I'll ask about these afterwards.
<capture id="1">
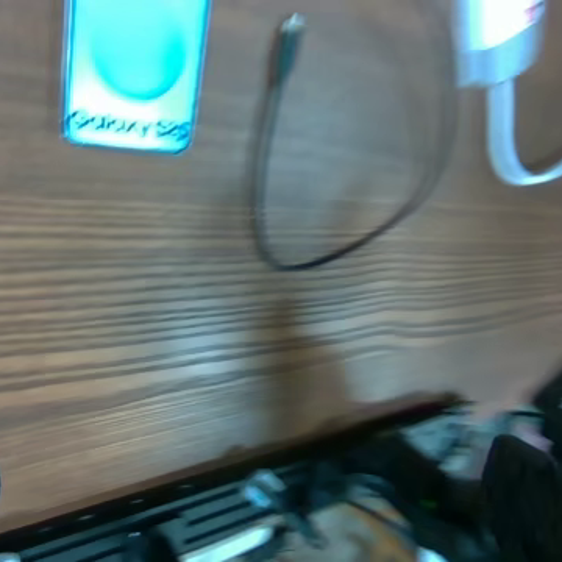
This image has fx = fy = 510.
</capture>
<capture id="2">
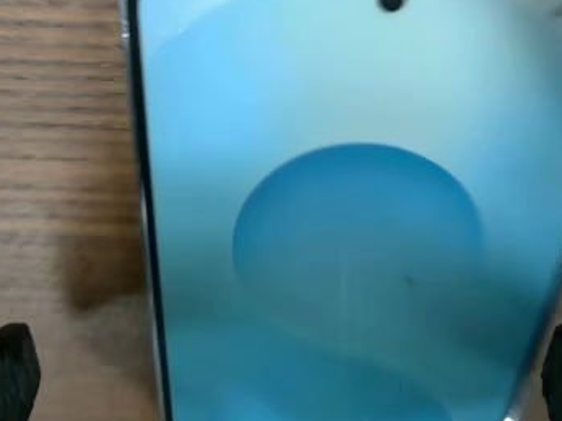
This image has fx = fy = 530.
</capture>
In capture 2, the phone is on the right.
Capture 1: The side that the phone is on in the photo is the left.
